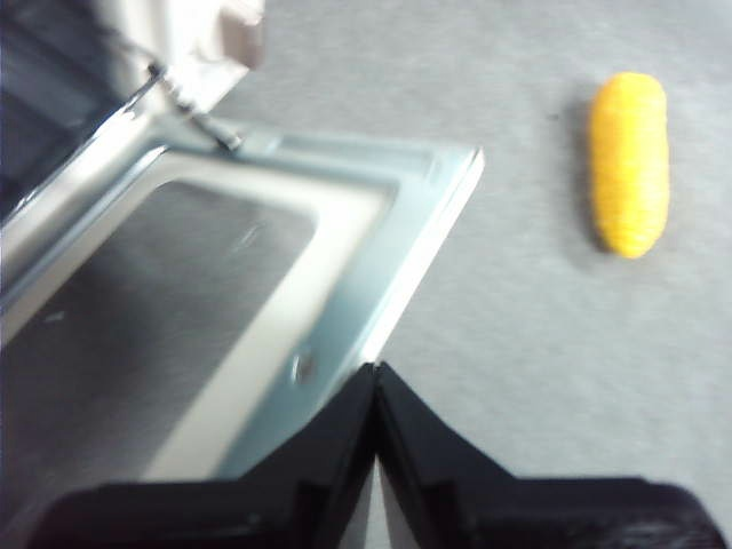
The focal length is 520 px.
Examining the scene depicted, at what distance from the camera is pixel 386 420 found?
0.103 m

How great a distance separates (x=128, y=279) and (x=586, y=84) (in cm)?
34.3

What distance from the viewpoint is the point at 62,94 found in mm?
234

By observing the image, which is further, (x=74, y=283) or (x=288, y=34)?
(x=288, y=34)

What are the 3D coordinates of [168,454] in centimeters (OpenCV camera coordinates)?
(-7.8, 6.8, 19.7)

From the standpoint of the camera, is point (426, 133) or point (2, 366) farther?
point (426, 133)

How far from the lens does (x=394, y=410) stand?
102 mm

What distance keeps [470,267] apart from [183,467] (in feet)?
0.637

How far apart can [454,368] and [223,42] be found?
0.200 metres

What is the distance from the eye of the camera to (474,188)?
0.333 m

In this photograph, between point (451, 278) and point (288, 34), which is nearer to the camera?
point (451, 278)

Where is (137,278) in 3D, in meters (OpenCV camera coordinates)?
(-0.118, 0.002, 0.260)

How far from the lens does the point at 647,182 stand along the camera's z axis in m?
0.326

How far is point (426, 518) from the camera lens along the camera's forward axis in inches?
2.76

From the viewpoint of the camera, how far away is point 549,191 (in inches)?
13.68

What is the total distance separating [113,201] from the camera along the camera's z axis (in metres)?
0.265

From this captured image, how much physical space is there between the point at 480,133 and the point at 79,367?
0.272m

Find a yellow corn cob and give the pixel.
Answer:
(627, 161)
